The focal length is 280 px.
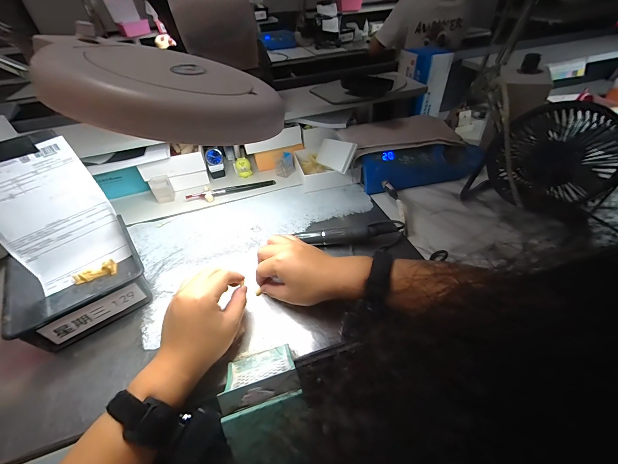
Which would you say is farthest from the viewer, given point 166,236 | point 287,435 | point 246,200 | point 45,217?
point 246,200

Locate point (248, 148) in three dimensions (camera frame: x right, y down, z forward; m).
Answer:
(-0.140, -0.192, 0.654)

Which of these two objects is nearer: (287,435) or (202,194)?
(287,435)

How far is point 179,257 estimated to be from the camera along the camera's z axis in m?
0.493

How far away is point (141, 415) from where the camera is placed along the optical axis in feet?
0.883

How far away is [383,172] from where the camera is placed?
58.1 centimetres

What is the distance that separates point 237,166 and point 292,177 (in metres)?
0.127

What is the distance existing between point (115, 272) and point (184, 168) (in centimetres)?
26.9

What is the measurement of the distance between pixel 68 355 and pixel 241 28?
62.7 cm

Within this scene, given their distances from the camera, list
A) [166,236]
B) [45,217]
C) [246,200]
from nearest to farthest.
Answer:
[45,217]
[166,236]
[246,200]

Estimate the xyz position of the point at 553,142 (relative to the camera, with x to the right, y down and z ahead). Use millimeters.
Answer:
(389, -142, 453)

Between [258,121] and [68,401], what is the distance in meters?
0.391

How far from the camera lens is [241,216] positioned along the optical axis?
569mm

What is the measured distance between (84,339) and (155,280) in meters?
0.115

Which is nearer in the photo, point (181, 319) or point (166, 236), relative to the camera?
point (181, 319)

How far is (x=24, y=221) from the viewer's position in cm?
42.6

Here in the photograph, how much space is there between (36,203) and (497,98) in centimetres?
78.7

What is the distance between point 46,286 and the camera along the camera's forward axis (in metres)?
0.454

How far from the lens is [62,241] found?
46.0 cm

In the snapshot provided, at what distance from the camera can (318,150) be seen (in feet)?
2.214

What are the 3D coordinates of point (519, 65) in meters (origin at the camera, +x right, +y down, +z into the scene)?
(0.424, -0.334, 0.573)

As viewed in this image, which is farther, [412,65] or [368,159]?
[412,65]

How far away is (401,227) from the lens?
49.5 centimetres
